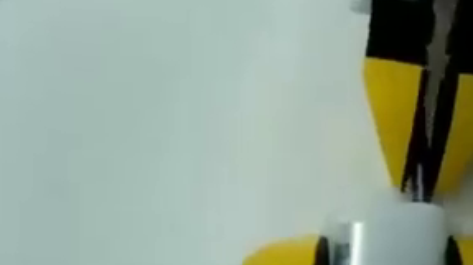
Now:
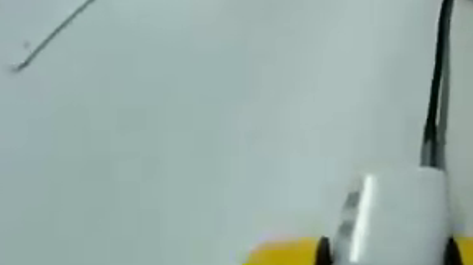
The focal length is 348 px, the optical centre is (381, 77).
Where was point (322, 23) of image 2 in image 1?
[153, 16]
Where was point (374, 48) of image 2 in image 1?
[195, 41]
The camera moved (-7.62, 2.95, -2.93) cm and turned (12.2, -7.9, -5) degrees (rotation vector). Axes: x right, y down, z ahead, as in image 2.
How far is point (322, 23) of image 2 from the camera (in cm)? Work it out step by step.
Match in image 1: (153, 16)
Lens distortion: too large to triangulate
Estimated depth ≈ 24.0 cm
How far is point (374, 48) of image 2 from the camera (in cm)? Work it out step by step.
Match in image 1: (195, 41)
Lens distortion: too large to triangulate
Estimated depth ≈ 22.1 cm
